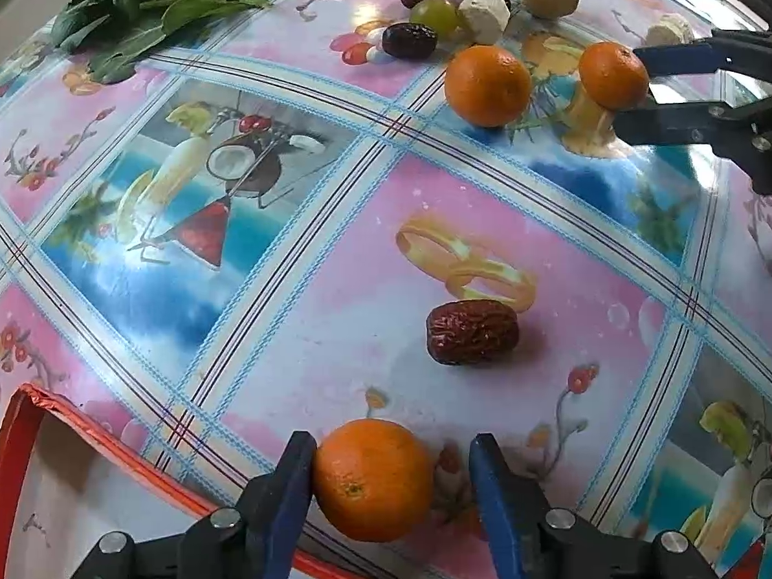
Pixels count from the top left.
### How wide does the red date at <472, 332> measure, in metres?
0.019 metres.

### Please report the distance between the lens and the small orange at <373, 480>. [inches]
3.7 inches.

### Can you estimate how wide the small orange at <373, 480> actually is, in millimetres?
32 millimetres.

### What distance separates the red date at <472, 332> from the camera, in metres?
0.111 metres.

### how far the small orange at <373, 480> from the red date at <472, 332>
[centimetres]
4.9 centimetres.

